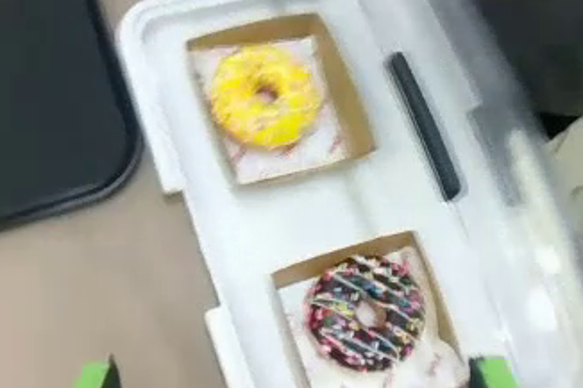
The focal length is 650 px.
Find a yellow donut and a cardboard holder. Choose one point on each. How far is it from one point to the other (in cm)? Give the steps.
Yellow donut: at (265, 101), depth ~ 53.7 cm
Cardboard holder: at (297, 25), depth ~ 57.5 cm
Offset in the image plane ~ 7.9 cm
Depth offset = 57.5 - 53.7 = 3.8 cm
Total distance = sqrt(offset in the image plane**2 + depth offset**2) = sqrt(7.9**2 + 3.8**2) = 8.8 cm
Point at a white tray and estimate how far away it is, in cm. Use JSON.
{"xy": [254, 229], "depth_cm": 52.4}
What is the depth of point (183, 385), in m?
0.481
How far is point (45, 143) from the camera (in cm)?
52.3
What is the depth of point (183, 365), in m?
0.486
